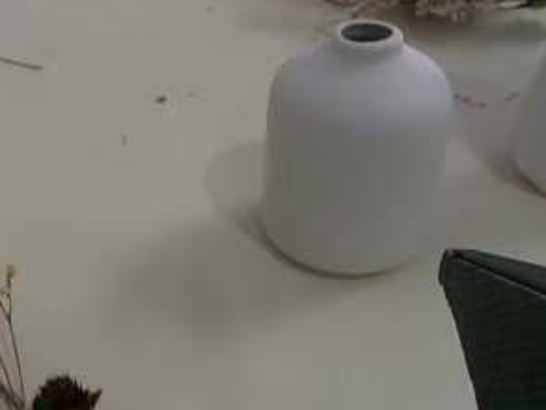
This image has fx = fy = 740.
The z-distance from the camera to pixel (127, 88) is 43.6 cm.
Of pixel (491, 328) and pixel (174, 252), the lower depth value goes to pixel (491, 328).
Of pixel (17, 92) and pixel (177, 397), the one nearer the lens is pixel (177, 397).
Pixel (477, 202) appears at a camera distance of 35.5 cm.
